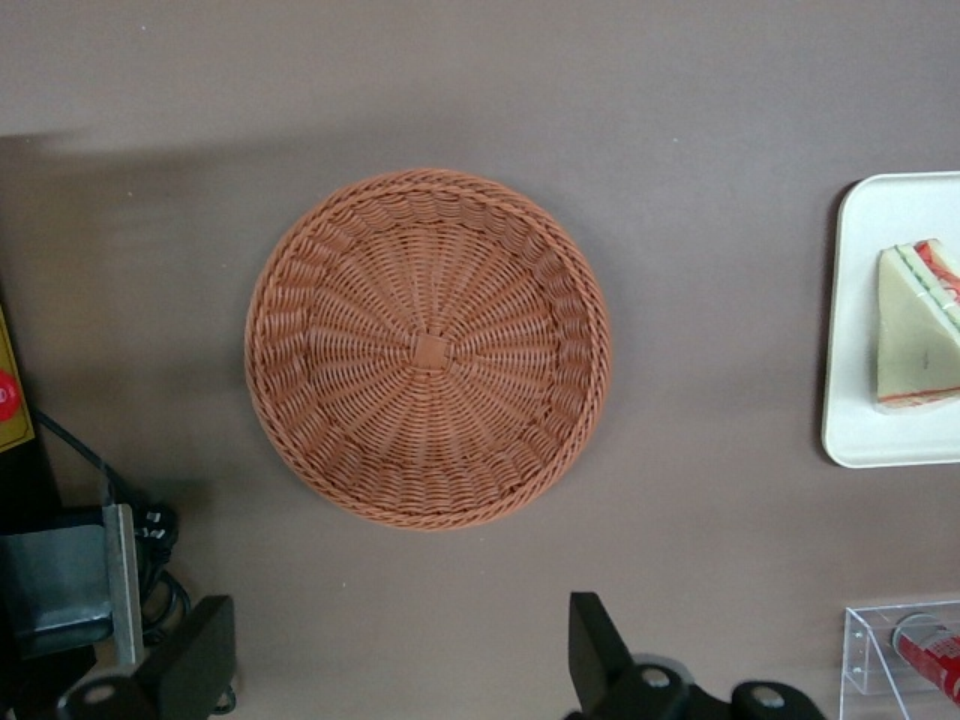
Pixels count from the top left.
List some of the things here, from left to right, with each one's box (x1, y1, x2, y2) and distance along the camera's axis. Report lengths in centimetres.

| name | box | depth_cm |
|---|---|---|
| yellow emergency stop box | [0, 308, 34, 453] | 48.1 |
| round wicker basket | [246, 170, 610, 530] | 50.3 |
| white rectangular tray | [822, 172, 960, 468] | 50.6 |
| clear acrylic box | [840, 602, 960, 720] | 59.8 |
| sandwich | [878, 240, 960, 408] | 48.3 |

